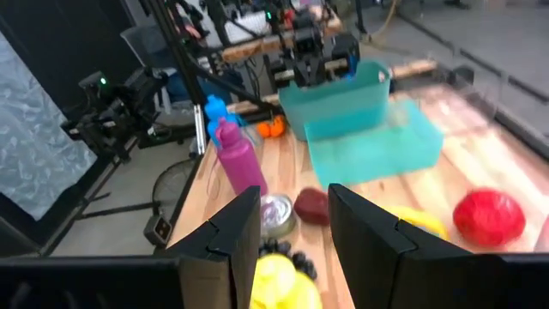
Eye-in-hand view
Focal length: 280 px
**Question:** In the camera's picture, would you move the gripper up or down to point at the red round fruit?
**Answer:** down

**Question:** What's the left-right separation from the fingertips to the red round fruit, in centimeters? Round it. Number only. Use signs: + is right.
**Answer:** 27

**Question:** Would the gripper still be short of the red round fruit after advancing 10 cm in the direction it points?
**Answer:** Yes

